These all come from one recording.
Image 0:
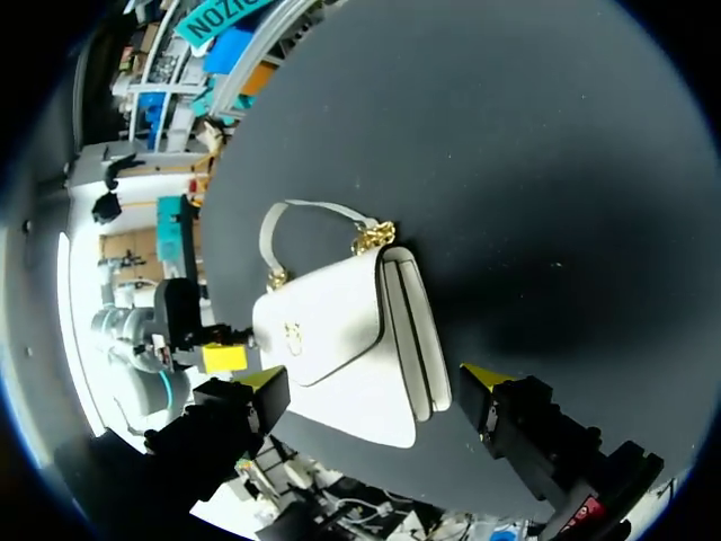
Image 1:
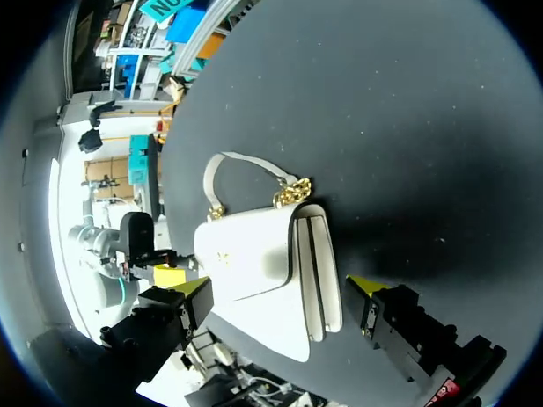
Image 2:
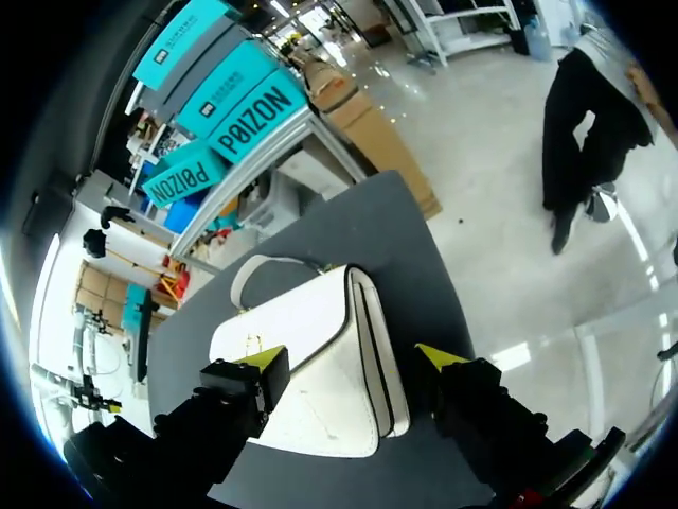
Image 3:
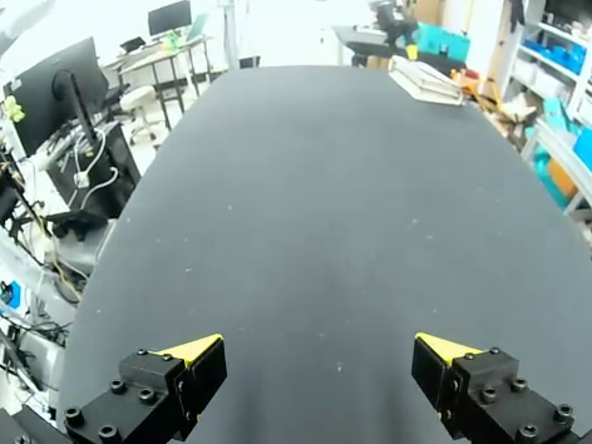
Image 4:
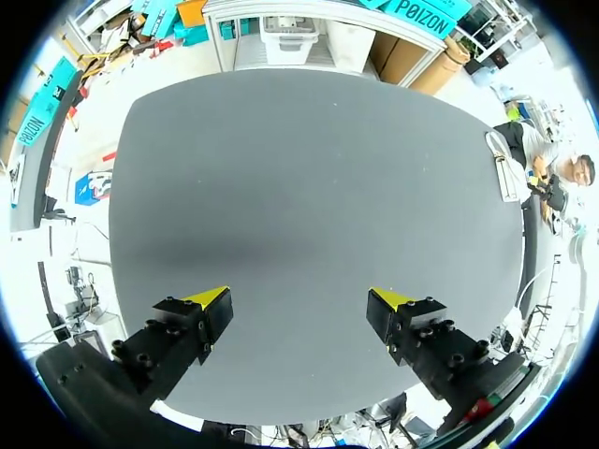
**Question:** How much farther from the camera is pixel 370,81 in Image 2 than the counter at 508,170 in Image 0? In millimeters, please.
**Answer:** 1985 millimetres

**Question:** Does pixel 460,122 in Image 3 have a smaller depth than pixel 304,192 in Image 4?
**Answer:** no

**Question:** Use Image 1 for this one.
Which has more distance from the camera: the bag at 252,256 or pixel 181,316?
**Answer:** the bag at 252,256

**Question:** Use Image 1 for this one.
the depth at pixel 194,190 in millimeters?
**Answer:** 381 millimetres

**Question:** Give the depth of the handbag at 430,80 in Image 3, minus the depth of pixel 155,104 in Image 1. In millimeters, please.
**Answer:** -2102 millimetres

